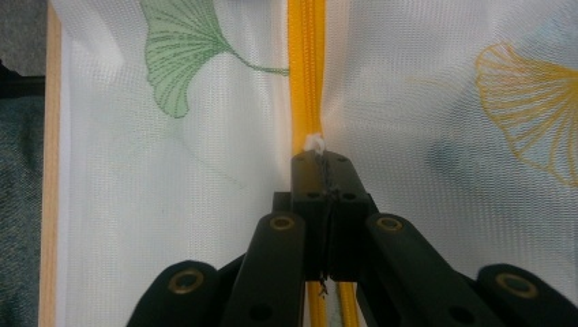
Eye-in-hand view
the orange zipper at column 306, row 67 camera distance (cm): 11
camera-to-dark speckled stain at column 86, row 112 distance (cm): Dark speckled stain not visible.
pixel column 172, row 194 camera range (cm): 13
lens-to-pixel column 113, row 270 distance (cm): 13
